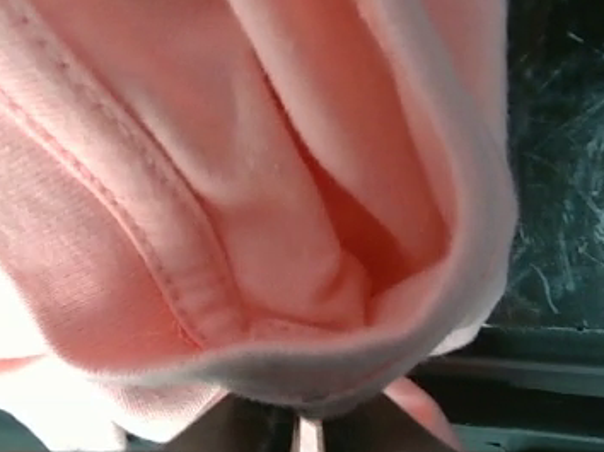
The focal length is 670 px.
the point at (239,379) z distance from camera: 0.092 metres
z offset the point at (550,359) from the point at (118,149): 0.072 metres
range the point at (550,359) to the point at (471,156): 0.092 metres
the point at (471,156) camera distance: 0.080 metres
